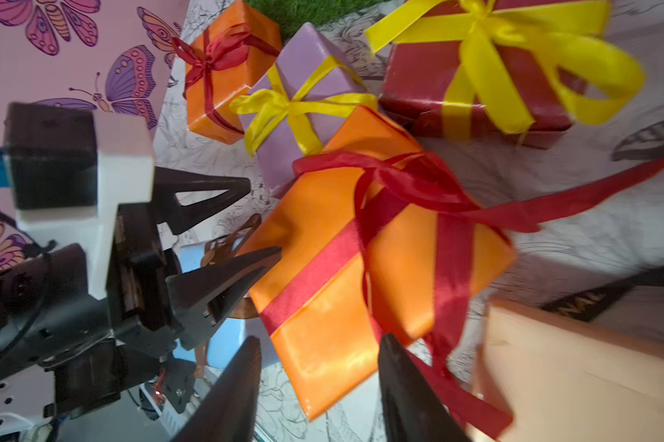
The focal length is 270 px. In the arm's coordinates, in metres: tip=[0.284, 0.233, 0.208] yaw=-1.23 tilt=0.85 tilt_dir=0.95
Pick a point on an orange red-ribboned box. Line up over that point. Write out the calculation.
Orange red-ribboned box: at (307, 295)
Where the gripper would land: (398, 310)
Offset right in the picture ≈ -0.069 m
Offset up in the picture ≈ 0.004 m
Picture right, in the arm's axes = (cos(yaw), sin(yaw)) = (cos(-1.23), sin(-1.23)) = (0.334, -0.942)
Picture up, in the arm's axes = (-sin(yaw), cos(yaw)) = (0.942, 0.334)
Move = offset right × picture right + offset up × picture up = -0.069 × (0.334, -0.942) + 0.004 × (0.942, 0.334) = (-0.019, 0.066) m
New position = tip + move = (0.284, 0.233) + (-0.019, 0.066) = (0.265, 0.299) m
Length of the move = √((-0.019)² + 0.066²) = 0.069 m
Lined up to begin with (within 0.02 m)? 0.069 ≥ 0.02, so no
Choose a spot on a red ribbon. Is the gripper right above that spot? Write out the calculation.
Red ribbon: at (227, 50)
Where the gripper would land: (398, 310)
Offset right in the picture ≈ -0.209 m
Offset up in the picture ≈ 0.272 m
Picture right, in the arm's axes = (cos(yaw), sin(yaw)) = (cos(-1.23), sin(-1.23)) = (0.334, -0.942)
Picture up, in the arm's axes = (-sin(yaw), cos(yaw)) = (0.942, 0.334)
Move = offset right × picture right + offset up × picture up = -0.209 × (0.334, -0.942) + 0.272 × (0.942, 0.334) = (0.186, 0.288) m
New position = tip + move = (0.284, 0.233) + (0.186, 0.288) = (0.470, 0.521) m
Length of the move = √(0.186² + 0.288²) = 0.343 m
Lined up (within 0.02 m)? 0.343 ≥ 0.02, so no
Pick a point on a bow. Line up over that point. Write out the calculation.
Bow: at (555, 30)
Where the gripper would land: (398, 310)
Offset right in the picture ≈ 0.101 m
Offset up in the picture ≈ 0.164 m
Picture right, in the arm's axes = (cos(yaw), sin(yaw)) = (cos(-1.23), sin(-1.23)) = (0.334, -0.942)
Picture up, in the arm's axes = (-sin(yaw), cos(yaw)) = (0.942, 0.334)
Move = offset right × picture right + offset up × picture up = 0.101 × (0.334, -0.942) + 0.164 × (0.942, 0.334) = (0.188, -0.040) m
New position = tip + move = (0.284, 0.233) + (0.188, -0.040) = (0.472, 0.193) m
Length of the move = √(0.188² + (-0.040)²) = 0.192 m
Lined up to begin with (within 0.02 m)? 0.192 ≥ 0.02, so no
